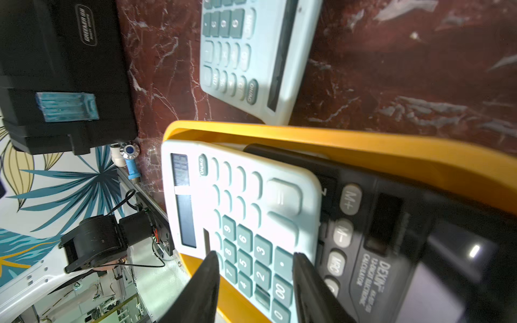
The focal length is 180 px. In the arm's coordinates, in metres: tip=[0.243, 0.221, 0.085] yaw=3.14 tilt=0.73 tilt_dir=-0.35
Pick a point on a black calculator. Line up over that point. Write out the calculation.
Black calculator: at (372, 268)
Going straight down, the gripper lands at: (281, 238)
Error right in the picture: about 0.047 m
Error up in the picture: about -0.007 m
Picture right, in the arm's axes = (cos(yaw), sin(yaw)) = (cos(3.14), sin(3.14)) = (-1.000, 0.002)
Picture up, in the arm's axes = (-sin(yaw), cos(yaw)) = (-0.002, -1.000)
Move = error right * picture right + error up * picture up = 0.047 * (-1.000, 0.002) + (-0.007) * (-0.002, -1.000) = (-0.047, 0.007) m
Goal = tip + move = (0.243, 0.221) + (-0.047, 0.007) = (0.196, 0.228) m
Distance to move = sqrt((-0.047)^2 + 0.007^2) = 0.048 m
Lined up before moving (within 0.02 m)? 0.048 >= 0.02, so no
